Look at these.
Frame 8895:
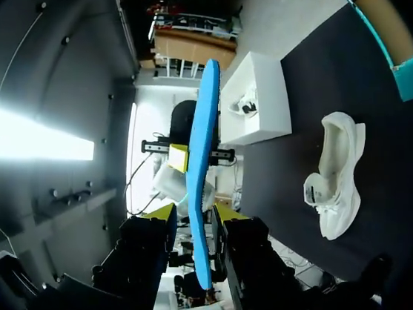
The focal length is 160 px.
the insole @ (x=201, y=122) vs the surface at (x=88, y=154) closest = insole @ (x=201, y=122)
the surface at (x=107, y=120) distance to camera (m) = 4.04
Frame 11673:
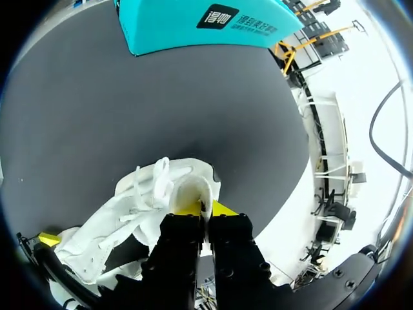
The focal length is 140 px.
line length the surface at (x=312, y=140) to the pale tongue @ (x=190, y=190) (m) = 2.81
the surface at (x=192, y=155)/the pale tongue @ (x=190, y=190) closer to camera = pale tongue @ (x=190, y=190)
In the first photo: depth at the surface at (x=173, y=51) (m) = 2.95
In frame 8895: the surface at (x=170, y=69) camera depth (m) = 4.34
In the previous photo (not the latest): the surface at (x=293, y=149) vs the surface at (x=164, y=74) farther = surface at (x=164, y=74)
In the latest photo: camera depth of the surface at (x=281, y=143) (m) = 0.29
